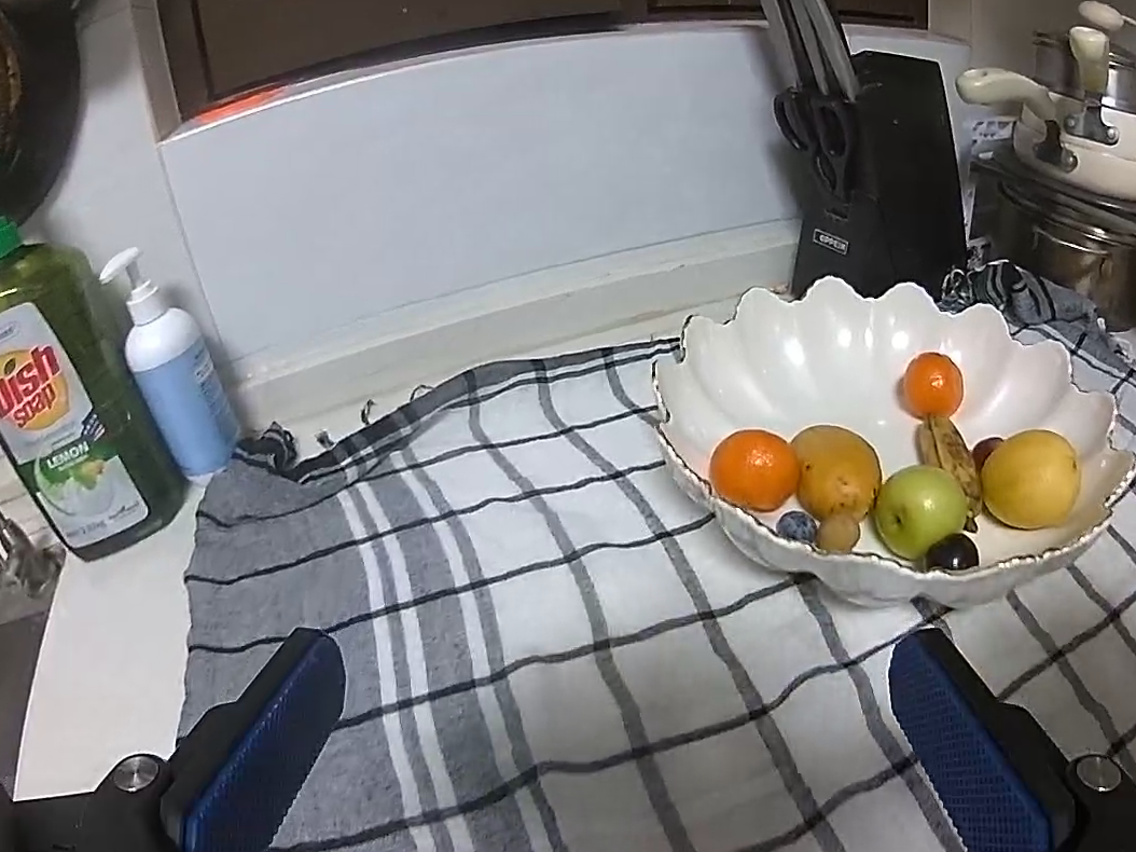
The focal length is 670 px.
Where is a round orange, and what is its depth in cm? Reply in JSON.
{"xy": [752, 468], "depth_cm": 34.0}
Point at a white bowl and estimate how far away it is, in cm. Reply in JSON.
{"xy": [783, 367], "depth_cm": 45.3}
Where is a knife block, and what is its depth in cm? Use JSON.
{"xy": [902, 225], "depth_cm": 50.0}
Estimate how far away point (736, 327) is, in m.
0.444
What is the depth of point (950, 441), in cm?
36.0
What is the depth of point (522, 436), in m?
0.458
